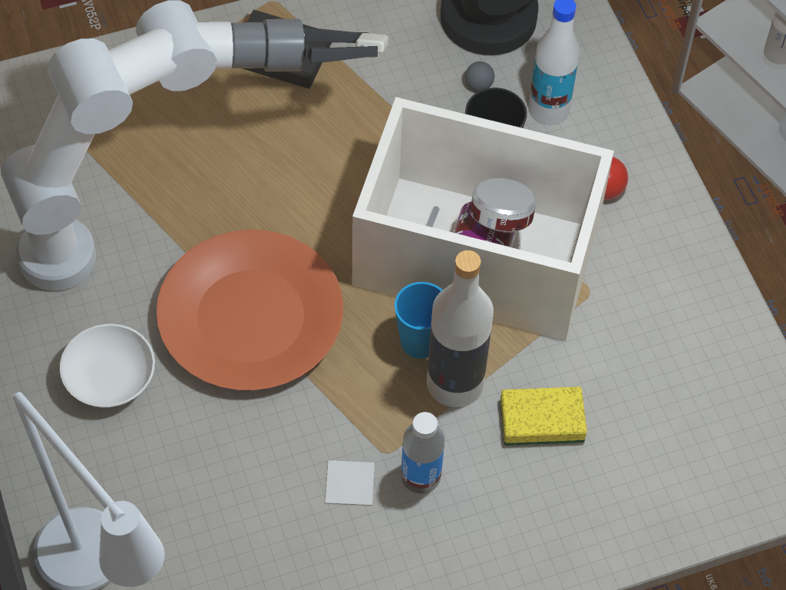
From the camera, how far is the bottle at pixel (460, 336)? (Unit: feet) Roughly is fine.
About 8 feet from the camera.
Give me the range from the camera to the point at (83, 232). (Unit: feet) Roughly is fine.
Close to 8 feet.
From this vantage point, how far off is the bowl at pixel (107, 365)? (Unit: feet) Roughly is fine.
Estimated at 8 feet.
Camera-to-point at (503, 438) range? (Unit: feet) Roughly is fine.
8 feet from the camera.
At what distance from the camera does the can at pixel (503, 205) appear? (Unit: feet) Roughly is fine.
I'd say 8 feet.
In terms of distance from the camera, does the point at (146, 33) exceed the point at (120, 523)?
yes
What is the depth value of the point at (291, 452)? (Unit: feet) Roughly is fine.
Somewhere near 8 feet.
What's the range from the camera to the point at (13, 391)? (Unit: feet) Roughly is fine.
Estimated at 8 feet.
